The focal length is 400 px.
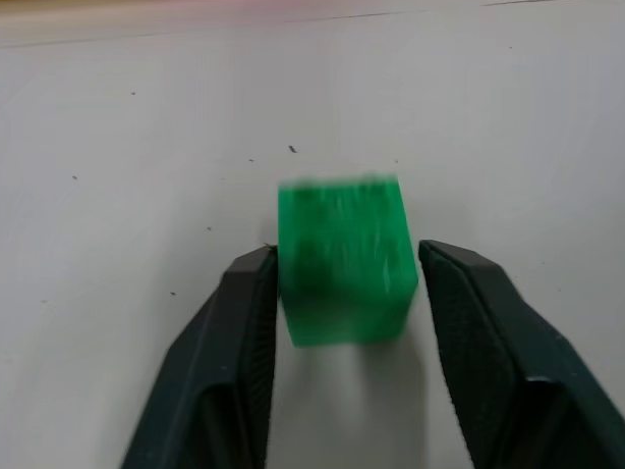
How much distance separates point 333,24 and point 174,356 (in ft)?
0.575

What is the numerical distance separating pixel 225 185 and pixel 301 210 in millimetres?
48

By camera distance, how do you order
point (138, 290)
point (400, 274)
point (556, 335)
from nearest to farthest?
point (556, 335) < point (400, 274) < point (138, 290)

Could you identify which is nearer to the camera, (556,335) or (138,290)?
(556,335)

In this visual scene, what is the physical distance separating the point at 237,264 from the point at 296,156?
0.066 metres

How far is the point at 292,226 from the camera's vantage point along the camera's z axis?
4.04 inches

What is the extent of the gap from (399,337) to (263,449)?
4.9cm

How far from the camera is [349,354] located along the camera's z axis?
10.7 cm

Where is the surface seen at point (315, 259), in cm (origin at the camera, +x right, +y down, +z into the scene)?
(0.1, 0.6, 9.3)

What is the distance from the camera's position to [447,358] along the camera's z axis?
0.287ft

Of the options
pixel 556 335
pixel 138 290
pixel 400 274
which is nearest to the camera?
pixel 556 335

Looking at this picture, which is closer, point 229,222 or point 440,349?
point 440,349

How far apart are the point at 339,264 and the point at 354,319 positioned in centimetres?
1.6

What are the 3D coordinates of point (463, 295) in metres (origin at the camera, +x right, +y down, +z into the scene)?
(0.029, 0.012, 0.076)

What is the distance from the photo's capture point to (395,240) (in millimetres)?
92

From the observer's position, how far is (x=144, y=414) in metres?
0.061

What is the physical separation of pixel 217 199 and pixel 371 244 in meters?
0.067

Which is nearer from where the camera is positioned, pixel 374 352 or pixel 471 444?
pixel 471 444

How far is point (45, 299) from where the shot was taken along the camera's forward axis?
12.2 cm

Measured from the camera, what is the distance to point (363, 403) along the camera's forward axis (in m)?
0.100

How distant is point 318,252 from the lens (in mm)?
95

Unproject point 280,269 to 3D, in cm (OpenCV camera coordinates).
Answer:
(-0.8, 0.8, 9.5)

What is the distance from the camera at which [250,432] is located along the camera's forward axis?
0.066m
